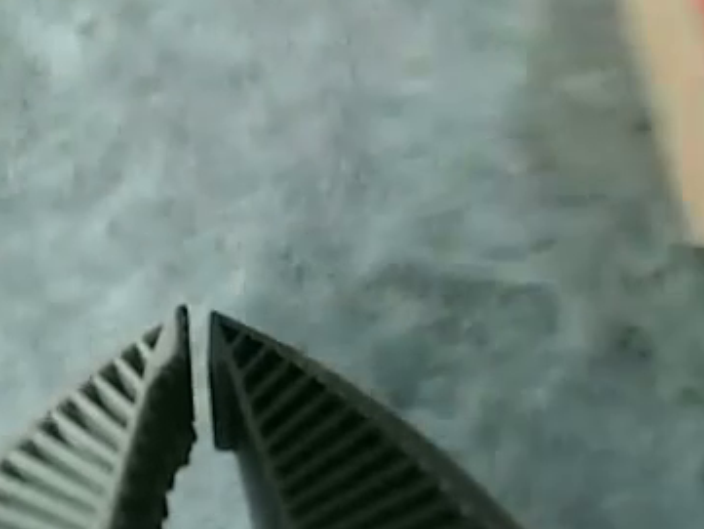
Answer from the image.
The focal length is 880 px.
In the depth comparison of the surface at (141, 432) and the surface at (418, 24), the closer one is the surface at (141, 432).
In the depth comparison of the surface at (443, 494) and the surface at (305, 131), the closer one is the surface at (443, 494).
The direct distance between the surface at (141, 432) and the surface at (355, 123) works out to 7.5 cm.
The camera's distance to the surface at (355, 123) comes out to 15.7 cm.
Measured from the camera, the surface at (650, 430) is 14.5 cm away.
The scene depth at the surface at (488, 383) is 14.9 cm.
